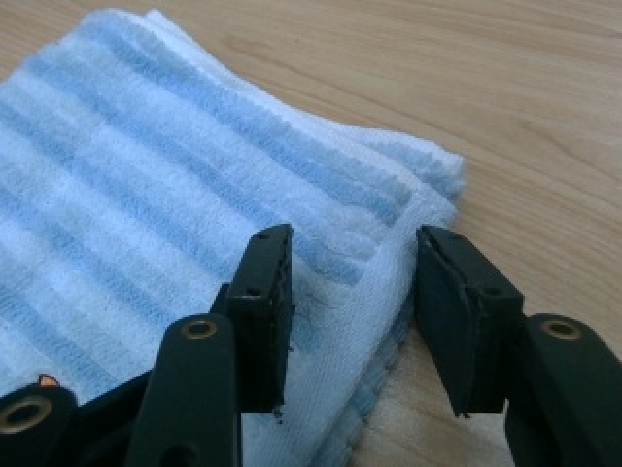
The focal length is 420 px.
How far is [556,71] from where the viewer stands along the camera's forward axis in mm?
149

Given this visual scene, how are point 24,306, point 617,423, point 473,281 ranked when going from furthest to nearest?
point 24,306, point 473,281, point 617,423

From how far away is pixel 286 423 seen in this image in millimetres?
74

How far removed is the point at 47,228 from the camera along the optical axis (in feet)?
0.362

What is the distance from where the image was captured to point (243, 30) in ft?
0.558

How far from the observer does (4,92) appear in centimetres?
12.8

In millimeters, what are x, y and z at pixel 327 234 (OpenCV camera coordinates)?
(4, 0, 91)

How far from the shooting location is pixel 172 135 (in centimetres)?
12.1

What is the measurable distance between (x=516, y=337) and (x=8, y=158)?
13.3 centimetres

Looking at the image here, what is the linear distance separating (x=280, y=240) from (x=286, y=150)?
0.040 metres

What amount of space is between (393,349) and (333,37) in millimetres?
122

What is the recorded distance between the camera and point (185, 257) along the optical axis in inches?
4.12

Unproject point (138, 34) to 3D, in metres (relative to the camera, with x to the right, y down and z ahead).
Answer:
(-0.053, -0.061, 0.130)

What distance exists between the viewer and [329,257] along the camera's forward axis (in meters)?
0.089

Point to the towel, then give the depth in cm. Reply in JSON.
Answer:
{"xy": [103, 183], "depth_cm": 11.6}

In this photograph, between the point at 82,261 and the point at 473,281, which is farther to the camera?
the point at 82,261

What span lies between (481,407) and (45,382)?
3.22 inches

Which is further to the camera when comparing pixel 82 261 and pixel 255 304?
pixel 82 261
